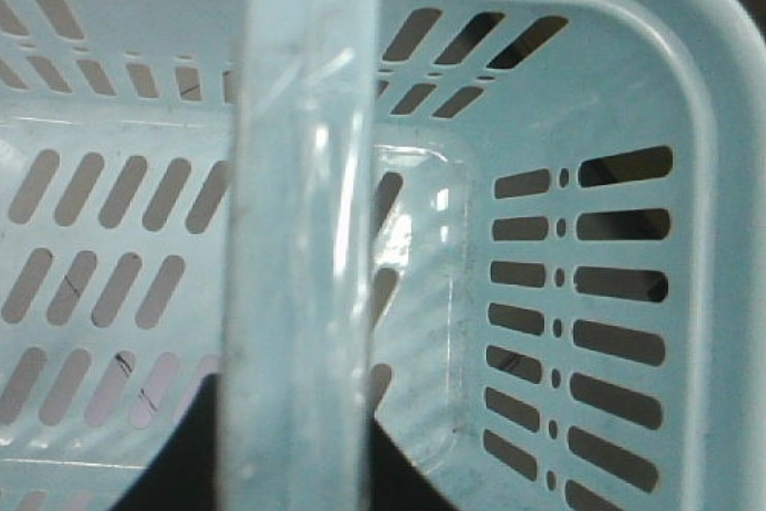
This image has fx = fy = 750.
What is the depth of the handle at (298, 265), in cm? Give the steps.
Physical size: about 1.4 cm
Edge pixels: (227, 264), (366, 267)
Apparent size = sqrt((366 - 227)^2 + (267 - 264)^2) = 139 px
Distance = focal length * physical size / apparent size = 750 * 1.4 / 139 = 7.6 cm
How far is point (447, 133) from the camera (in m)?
0.302
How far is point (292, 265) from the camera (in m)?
0.077
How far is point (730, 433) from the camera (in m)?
0.168
